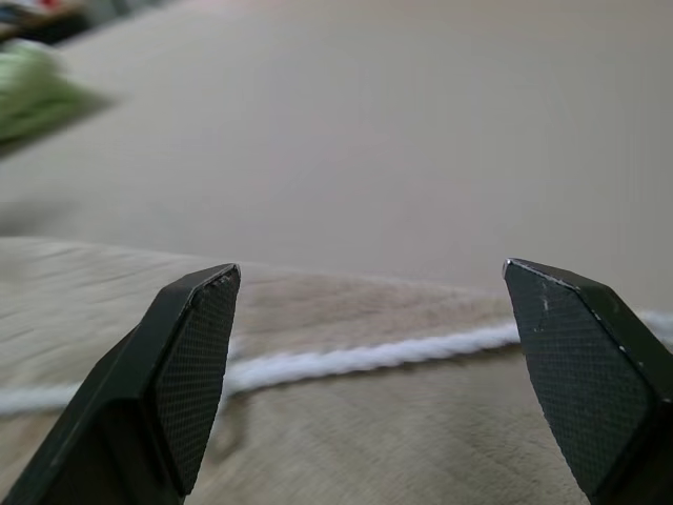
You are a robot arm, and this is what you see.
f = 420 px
less depth (pixel <501, 466> vs pixel <401, 341>): pixel <501, 466>
depth of pixel <530, 267> (millimetres): 93
viewer distance to pixel <221, 303> (millimetres): 90
